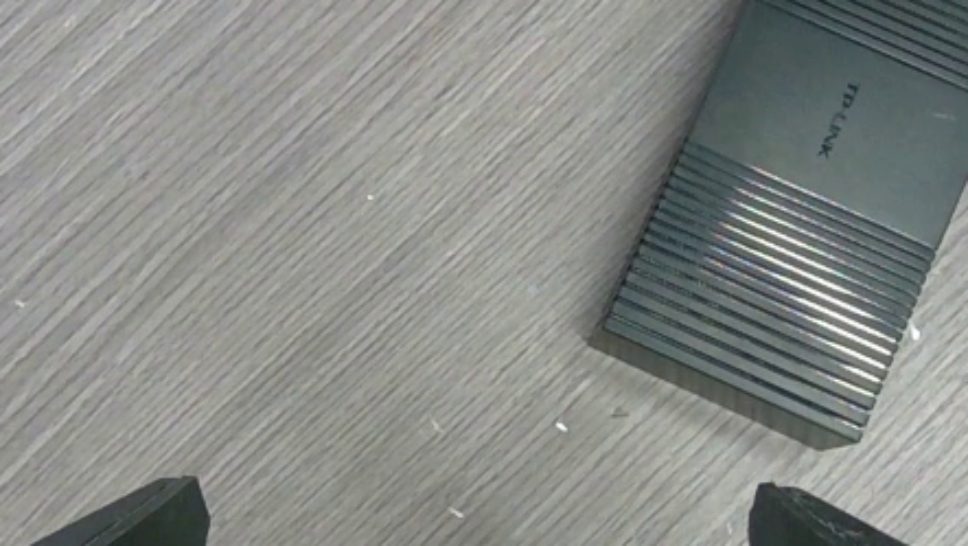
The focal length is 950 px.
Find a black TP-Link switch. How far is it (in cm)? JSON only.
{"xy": [767, 294], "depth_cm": 22.0}
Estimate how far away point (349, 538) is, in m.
0.242
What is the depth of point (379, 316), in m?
0.247
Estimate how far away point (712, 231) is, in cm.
22.2
